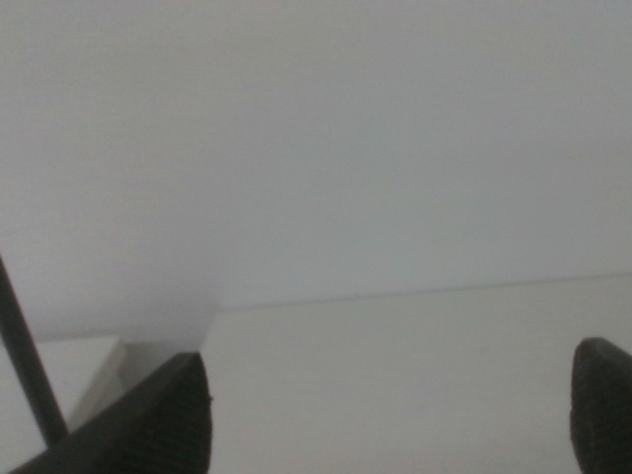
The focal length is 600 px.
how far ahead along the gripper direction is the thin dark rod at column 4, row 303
around 30.2 cm
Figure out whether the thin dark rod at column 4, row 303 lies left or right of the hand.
left
